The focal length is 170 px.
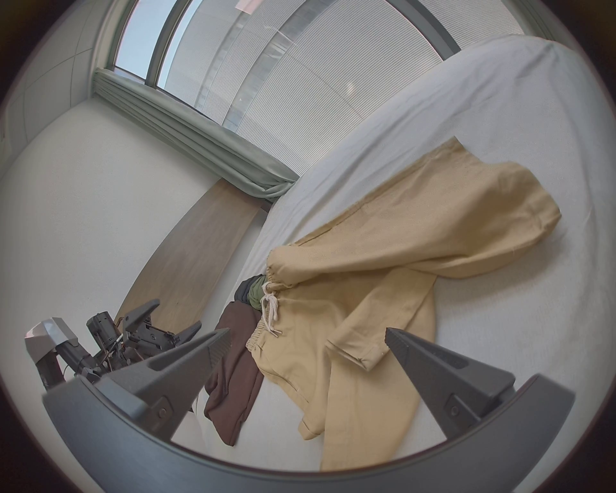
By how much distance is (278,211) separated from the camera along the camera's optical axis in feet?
3.279

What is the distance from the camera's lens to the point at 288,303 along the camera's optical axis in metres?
0.310

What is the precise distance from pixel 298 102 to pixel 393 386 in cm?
130.2

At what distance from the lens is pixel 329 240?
1.135ft

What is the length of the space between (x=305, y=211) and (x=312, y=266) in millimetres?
381

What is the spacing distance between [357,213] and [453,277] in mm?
223

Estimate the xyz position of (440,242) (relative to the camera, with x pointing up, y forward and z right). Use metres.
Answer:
(0.004, 0.116, 0.112)

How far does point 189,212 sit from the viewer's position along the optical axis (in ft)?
2.980

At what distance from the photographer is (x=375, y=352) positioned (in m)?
0.127

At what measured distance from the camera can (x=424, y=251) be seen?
0.407 ft

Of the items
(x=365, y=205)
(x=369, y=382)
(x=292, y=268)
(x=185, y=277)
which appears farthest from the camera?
(x=185, y=277)

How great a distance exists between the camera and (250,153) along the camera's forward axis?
1.025 m

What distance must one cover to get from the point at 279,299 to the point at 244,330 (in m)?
0.141

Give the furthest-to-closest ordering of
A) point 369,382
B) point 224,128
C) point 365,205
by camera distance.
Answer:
point 224,128 > point 365,205 > point 369,382

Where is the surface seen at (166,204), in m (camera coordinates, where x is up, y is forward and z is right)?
(0.269, 0.853, -0.905)

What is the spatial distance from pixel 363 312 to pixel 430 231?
9.8cm

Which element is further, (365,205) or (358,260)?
(365,205)

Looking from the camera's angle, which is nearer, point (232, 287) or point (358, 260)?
point (358, 260)

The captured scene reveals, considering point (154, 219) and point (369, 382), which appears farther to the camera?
point (154, 219)

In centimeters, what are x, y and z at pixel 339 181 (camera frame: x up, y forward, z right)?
(19.2, 46.7, 9.4)

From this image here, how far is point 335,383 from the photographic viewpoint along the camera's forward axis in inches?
5.55

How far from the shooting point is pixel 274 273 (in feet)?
1.171
